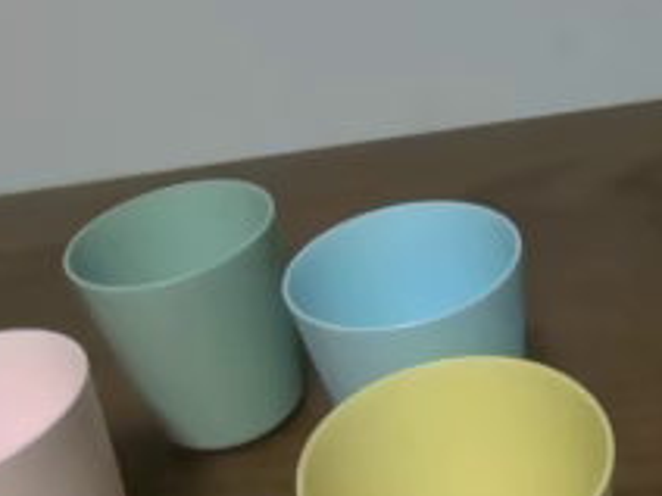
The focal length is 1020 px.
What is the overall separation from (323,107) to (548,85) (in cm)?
13.2

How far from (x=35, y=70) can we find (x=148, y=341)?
1.011 ft

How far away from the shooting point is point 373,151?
60.7cm

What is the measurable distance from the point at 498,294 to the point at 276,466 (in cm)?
12.5

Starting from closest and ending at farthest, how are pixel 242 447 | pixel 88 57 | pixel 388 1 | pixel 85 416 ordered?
pixel 85 416, pixel 242 447, pixel 388 1, pixel 88 57

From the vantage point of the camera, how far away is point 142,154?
0.644 m

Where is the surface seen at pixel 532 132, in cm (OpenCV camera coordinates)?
(11.8, -6.7, 58.3)

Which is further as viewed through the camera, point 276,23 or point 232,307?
point 276,23

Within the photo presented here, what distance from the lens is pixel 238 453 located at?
397 mm

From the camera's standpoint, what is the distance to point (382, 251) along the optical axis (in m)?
0.355

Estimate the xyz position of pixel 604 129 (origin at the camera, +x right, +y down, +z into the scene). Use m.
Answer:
(0.156, -0.068, 0.567)

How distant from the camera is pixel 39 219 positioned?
629mm

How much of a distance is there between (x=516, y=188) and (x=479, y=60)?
92mm

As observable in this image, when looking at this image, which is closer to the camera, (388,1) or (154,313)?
(154,313)

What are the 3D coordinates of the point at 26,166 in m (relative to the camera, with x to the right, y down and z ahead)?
(-0.179, -0.049, 0.660)

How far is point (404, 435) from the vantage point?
0.276 m

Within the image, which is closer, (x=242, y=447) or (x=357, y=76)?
(x=242, y=447)

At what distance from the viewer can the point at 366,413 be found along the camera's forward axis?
0.271 metres

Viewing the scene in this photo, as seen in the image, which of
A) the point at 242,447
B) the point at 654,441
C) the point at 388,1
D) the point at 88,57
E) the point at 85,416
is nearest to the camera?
the point at 85,416

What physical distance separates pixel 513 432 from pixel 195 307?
5.31 inches

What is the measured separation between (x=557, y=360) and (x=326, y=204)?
19.9 cm

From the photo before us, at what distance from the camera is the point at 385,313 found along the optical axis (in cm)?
35.9

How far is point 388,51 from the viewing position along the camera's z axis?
1.919ft
